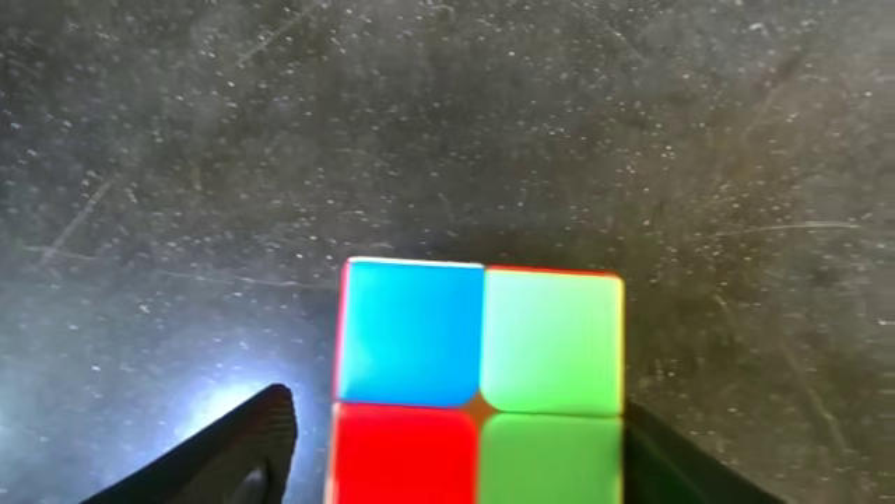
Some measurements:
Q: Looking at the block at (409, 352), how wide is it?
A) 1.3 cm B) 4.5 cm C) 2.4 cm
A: C)
